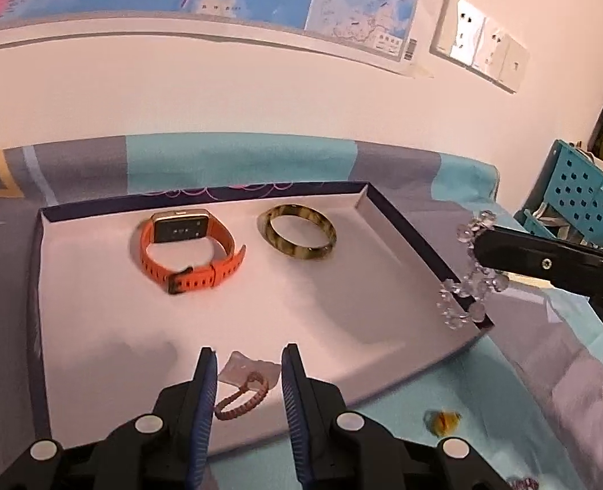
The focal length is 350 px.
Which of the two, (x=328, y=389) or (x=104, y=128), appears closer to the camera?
(x=328, y=389)

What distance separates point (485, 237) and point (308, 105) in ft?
0.838

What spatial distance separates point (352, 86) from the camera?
36.4 centimetres

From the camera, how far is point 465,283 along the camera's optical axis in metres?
0.171

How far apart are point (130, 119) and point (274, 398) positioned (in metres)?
0.257

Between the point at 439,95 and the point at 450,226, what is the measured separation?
0.184 meters

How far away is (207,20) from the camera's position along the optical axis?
248mm

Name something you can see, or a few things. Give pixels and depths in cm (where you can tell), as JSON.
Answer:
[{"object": "tortoiseshell bangle", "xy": [298, 239]}, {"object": "pink braided bracelet", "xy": [243, 401]}, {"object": "blue perforated basket", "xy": [580, 200]}, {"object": "orange watch", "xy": [188, 255], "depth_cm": 24.2}, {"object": "shallow white tray", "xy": [108, 321], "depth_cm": 18.2}]

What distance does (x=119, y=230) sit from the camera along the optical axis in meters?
0.235

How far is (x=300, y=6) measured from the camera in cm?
27.7

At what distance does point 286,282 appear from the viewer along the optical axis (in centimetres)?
25.2

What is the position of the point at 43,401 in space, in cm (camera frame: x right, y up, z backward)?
(-11.4, -7.0, -11.4)

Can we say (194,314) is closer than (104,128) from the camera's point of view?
Yes

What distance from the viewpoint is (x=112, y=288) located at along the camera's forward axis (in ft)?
0.656

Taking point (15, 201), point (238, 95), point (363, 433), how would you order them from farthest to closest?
1. point (238, 95)
2. point (15, 201)
3. point (363, 433)

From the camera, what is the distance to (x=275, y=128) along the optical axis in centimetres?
35.3

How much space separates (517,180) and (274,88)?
0.667m

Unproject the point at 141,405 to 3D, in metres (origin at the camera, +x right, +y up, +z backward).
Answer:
(-0.080, -0.082, -0.153)
